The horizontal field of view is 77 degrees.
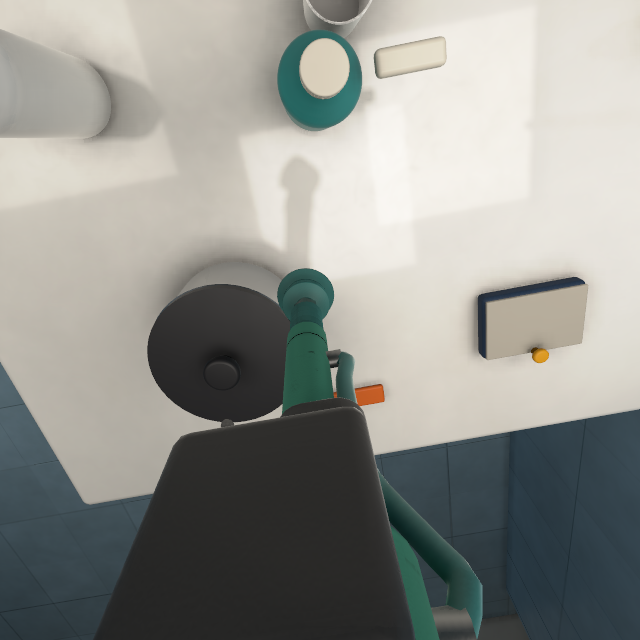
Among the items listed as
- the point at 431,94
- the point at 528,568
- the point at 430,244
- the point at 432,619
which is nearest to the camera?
the point at 432,619

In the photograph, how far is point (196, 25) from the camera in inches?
15.20

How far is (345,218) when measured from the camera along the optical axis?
0.469m

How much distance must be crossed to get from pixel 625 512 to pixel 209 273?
50.11 inches

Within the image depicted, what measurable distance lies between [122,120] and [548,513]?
1.824m

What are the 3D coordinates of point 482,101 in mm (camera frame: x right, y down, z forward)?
(173, -233, 425)

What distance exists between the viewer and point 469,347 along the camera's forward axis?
549mm

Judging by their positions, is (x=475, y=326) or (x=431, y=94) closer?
(x=431, y=94)

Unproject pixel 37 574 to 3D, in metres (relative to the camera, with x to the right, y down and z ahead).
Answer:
(-1.410, 1.270, 1.994)

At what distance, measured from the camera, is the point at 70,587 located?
2.046 metres

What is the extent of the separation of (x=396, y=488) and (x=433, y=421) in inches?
56.60

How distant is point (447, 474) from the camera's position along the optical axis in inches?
72.93

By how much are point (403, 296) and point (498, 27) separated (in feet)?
0.966

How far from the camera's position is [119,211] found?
17.84 inches

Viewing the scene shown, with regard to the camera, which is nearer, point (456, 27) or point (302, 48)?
point (302, 48)

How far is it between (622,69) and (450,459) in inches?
66.21

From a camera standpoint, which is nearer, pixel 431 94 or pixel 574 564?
pixel 431 94

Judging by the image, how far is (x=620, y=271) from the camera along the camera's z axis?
51.4 centimetres

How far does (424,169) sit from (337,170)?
0.098 metres

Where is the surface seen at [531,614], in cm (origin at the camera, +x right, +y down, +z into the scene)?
(101.1, 140.7, 190.9)

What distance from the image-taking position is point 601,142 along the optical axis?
0.448m

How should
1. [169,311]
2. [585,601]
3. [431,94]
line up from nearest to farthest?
[169,311]
[431,94]
[585,601]

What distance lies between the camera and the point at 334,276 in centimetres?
49.7
